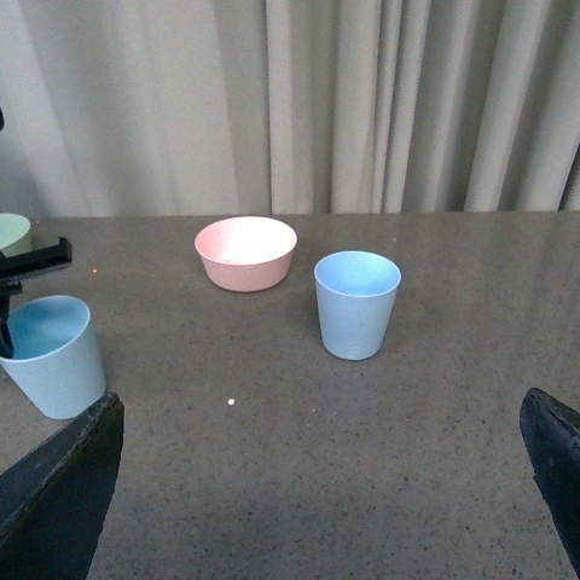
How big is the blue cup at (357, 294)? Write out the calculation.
Actual span ≈ 10.5 cm
Opposite edges: (357, 251), (357, 359)
Apparent span = 359 - 251 = 108 px
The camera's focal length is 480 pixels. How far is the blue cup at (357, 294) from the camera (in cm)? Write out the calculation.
Depth = focal length * actual span / apparent span = 480 * 10.5 / 108 = 46.7 cm
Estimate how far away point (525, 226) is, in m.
0.699
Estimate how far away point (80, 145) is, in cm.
68.9
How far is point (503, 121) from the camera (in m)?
0.656
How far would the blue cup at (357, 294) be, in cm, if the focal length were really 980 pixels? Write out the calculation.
Depth = focal length * actual span / apparent span = 980 * 10.5 / 108 = 95.3 cm
